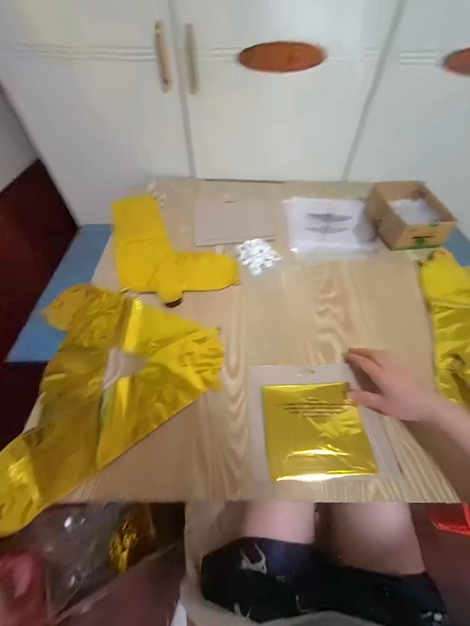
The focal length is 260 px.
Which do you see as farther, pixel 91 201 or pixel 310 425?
pixel 91 201

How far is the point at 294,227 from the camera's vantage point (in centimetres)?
67.3

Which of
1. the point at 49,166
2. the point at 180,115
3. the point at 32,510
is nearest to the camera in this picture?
the point at 32,510

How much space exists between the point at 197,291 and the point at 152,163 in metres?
0.514

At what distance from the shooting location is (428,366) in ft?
1.469

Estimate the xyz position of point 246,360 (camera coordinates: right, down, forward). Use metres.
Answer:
(0.020, 0.081, 0.449)

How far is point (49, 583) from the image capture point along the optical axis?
0.598 m

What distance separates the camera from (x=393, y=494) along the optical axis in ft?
1.109

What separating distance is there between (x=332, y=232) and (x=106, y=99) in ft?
2.279

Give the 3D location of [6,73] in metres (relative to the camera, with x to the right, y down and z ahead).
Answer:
(-0.587, -0.615, 0.681)

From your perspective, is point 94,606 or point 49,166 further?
point 49,166

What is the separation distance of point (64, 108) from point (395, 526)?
119.2cm

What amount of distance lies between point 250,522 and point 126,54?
102.3 centimetres

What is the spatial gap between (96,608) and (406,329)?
36.73 inches

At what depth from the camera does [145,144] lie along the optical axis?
2.528 ft

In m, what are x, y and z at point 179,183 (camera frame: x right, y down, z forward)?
(-0.169, -0.397, 0.812)

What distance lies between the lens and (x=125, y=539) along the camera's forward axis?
70.1cm

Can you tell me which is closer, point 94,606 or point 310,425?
point 310,425

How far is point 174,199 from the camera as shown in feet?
2.460

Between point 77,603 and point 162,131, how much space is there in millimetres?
1199

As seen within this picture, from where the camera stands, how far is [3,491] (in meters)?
0.341

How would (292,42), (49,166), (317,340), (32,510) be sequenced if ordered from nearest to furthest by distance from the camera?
(32,510) → (317,340) → (292,42) → (49,166)

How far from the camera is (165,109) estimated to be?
705 millimetres
